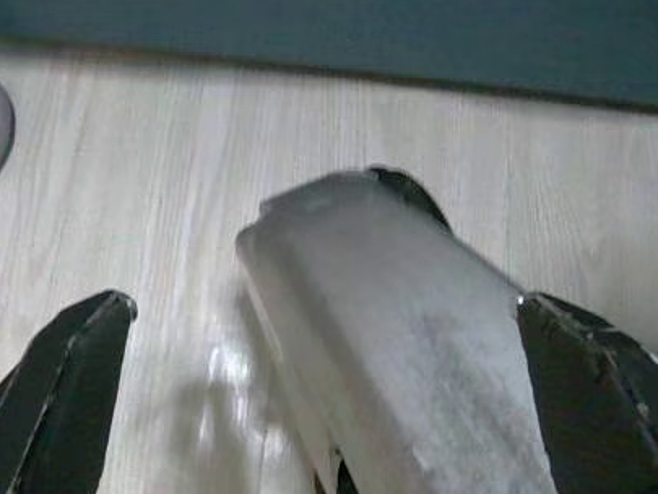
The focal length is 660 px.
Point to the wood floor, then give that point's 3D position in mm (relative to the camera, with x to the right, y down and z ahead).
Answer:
(75,241), at (-200, -4, 507)

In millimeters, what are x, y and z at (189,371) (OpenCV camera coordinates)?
(-104, 92, 490)

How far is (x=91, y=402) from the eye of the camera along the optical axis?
0.288 ft

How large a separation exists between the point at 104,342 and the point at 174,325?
16.40 inches

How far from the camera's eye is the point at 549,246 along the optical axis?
55.6 cm

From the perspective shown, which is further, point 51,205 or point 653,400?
point 51,205

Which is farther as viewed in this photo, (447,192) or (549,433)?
(447,192)

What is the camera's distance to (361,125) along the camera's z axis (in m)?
0.567

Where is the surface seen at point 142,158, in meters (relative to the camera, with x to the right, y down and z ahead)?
(-0.155, -0.073, 0.534)

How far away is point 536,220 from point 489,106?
111 mm

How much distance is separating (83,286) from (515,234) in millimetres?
347

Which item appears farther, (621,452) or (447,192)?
(447,192)

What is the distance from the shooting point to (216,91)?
563mm

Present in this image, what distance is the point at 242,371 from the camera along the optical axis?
1.624 ft

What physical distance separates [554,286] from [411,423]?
44.2cm

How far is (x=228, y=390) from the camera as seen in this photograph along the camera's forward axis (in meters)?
0.490

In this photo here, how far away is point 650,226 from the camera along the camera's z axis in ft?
1.890

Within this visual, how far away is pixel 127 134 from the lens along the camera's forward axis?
540mm
